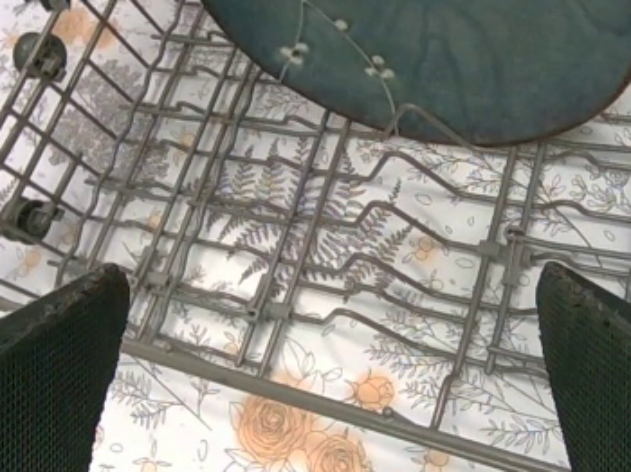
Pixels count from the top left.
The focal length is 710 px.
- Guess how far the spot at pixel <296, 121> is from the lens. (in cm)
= 44.5
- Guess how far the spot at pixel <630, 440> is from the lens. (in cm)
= 10.1
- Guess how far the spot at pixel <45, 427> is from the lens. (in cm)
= 11.0
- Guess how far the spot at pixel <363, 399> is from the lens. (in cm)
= 37.0
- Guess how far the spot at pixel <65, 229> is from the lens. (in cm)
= 48.0
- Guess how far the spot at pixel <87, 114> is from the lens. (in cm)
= 46.5
